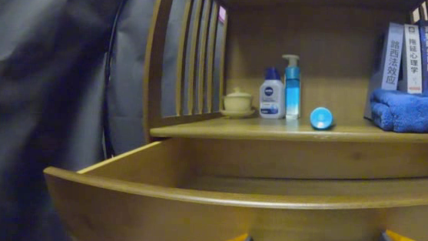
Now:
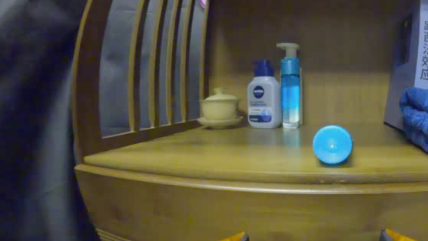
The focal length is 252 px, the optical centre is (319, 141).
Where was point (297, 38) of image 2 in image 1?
[298, 50]
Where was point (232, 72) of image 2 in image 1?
[245, 75]
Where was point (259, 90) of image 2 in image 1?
[269, 90]
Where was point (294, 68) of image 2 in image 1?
[295, 74]
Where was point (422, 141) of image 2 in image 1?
[378, 121]
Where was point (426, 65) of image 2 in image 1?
[390, 73]
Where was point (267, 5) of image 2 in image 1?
[275, 23]
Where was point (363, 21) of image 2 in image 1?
[350, 37]
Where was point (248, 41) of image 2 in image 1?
[259, 51]
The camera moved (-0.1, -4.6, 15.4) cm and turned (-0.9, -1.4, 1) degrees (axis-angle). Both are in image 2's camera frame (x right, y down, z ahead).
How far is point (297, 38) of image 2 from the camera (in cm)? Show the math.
Match in image 1: (298, 50)
Lens distortion: too large to triangulate
Estimated depth ≈ 50.0 cm
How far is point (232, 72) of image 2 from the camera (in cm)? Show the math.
Match in image 1: (245, 75)
Lens distortion: too large to triangulate
Estimated depth ≈ 51.8 cm
